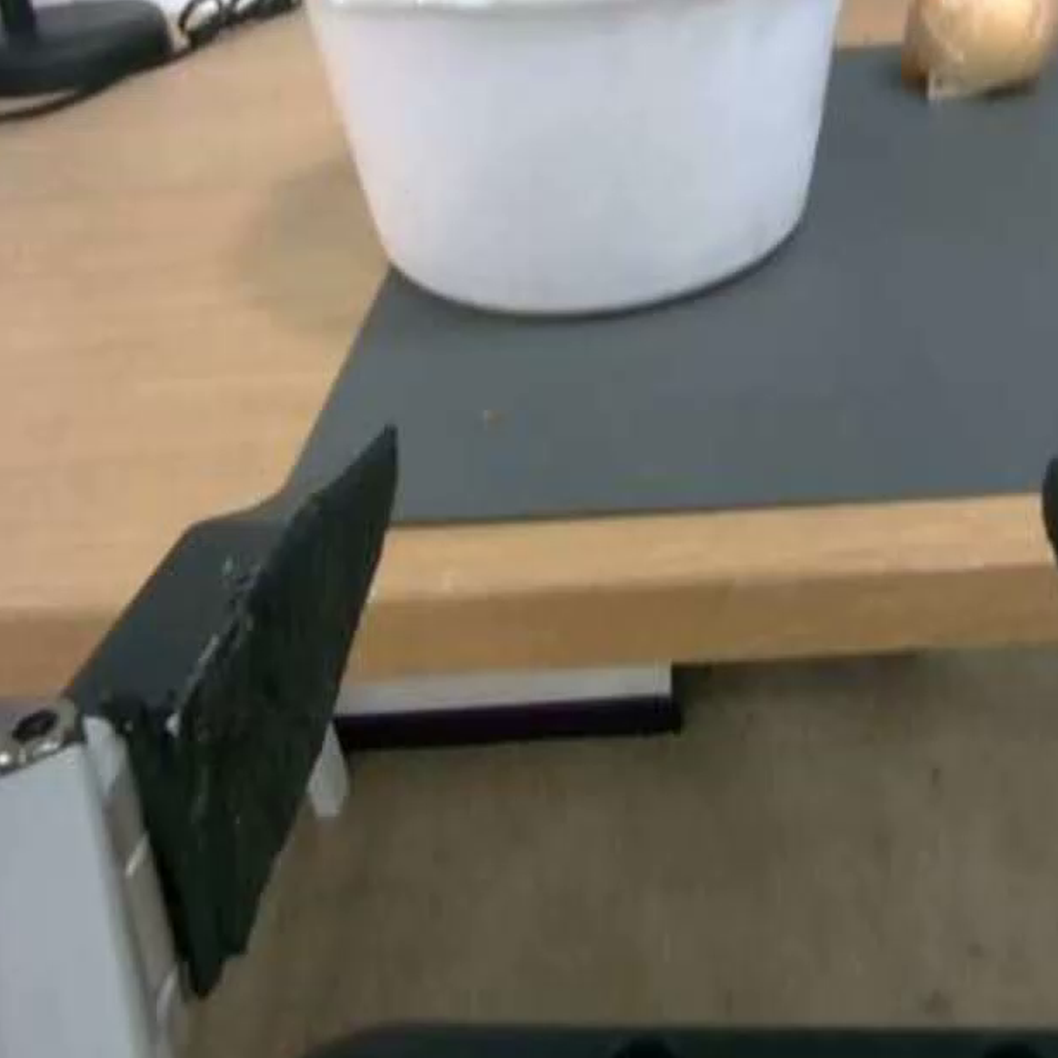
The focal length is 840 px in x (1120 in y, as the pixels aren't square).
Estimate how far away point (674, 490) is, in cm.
25.7
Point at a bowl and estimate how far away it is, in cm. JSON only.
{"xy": [567, 83], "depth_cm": 26.4}
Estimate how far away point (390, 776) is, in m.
1.174
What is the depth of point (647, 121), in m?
0.277
